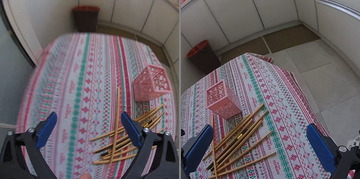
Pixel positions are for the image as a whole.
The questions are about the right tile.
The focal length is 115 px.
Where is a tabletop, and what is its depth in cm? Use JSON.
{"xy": [280, 156], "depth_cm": 25.5}
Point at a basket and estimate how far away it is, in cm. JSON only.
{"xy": [223, 101], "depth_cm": 30.2}
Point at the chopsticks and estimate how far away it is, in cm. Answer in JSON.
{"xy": [239, 143], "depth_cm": 30.5}
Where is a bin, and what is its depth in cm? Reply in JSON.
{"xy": [202, 56], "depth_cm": 89.7}
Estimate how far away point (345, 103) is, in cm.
49.7
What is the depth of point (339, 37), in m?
0.538
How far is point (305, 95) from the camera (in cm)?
61.6
